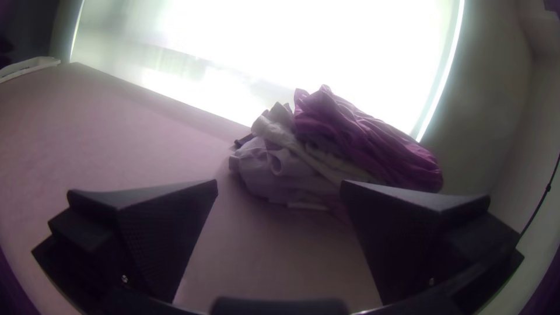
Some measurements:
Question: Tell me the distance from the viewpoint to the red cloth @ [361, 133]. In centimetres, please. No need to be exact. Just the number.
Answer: 30

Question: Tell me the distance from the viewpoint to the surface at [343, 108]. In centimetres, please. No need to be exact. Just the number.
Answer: 33

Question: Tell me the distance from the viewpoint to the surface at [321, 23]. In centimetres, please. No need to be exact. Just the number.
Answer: 58

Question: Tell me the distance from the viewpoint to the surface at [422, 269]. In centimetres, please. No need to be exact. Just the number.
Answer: 4

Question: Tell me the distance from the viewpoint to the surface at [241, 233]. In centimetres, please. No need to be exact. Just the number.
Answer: 23

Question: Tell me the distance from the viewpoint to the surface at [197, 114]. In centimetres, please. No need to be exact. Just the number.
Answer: 51

